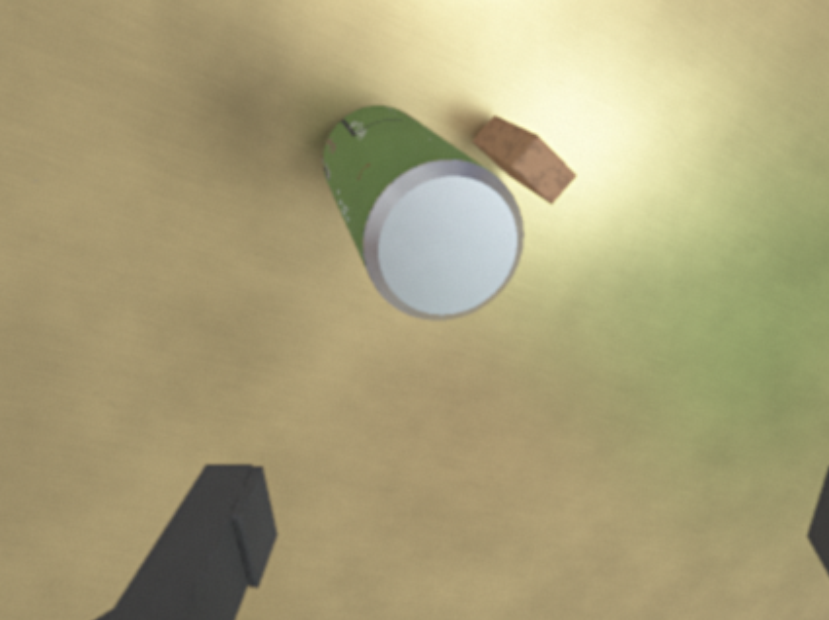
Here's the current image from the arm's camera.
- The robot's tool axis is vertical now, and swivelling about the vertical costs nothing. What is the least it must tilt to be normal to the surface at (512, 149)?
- about 89°
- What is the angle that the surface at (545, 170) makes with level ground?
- about 0°
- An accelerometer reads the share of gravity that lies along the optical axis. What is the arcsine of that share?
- about 64°
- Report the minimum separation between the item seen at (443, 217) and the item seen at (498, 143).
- about 2.1 cm
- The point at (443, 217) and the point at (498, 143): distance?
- about 11.7 cm
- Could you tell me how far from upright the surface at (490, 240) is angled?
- about 90°
